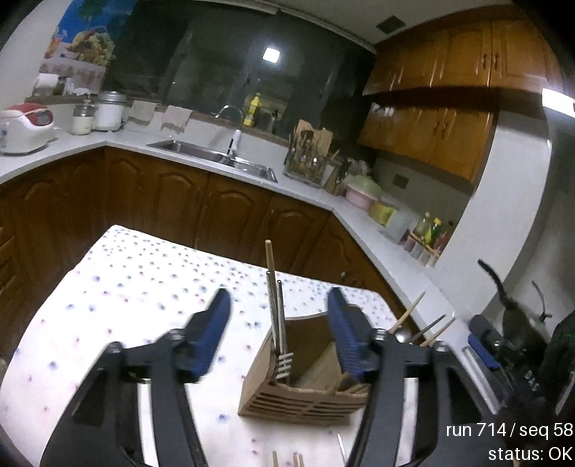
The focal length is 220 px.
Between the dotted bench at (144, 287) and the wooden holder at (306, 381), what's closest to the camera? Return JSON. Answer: {"estimate": "wooden holder"}
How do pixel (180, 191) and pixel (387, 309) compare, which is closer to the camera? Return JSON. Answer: {"estimate": "pixel (387, 309)"}
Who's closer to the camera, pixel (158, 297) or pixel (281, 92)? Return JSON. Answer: {"estimate": "pixel (158, 297)"}
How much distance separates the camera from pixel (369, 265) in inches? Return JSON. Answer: {"estimate_in": 32.2}
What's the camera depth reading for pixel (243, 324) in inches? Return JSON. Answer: {"estimate_in": 14.6}
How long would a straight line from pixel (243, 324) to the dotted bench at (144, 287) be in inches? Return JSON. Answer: {"estimate_in": 7.6}
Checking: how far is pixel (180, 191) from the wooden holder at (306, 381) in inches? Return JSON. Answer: {"estimate_in": 45.2}
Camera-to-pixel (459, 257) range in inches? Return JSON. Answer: {"estimate_in": 26.8}
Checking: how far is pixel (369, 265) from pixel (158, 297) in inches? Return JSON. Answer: {"estimate_in": 29.3}
